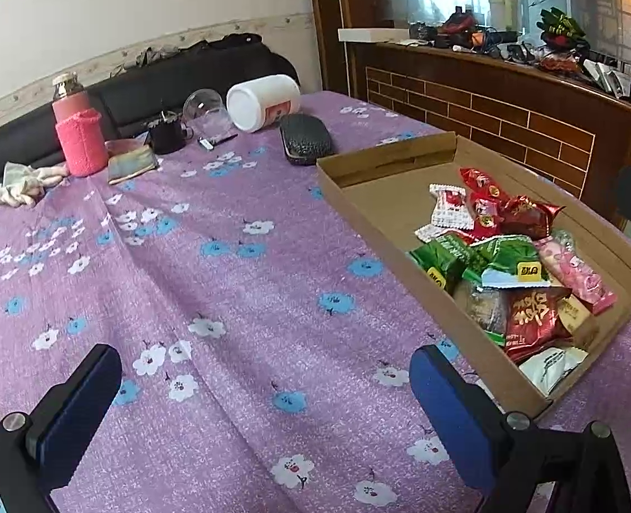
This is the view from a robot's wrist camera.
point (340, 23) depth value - 141.7 centimeters
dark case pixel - (305, 139)
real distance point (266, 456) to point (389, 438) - 6.6 centimeters
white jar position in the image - (263, 103)
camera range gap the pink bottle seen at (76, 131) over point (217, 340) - 21.9 centimeters
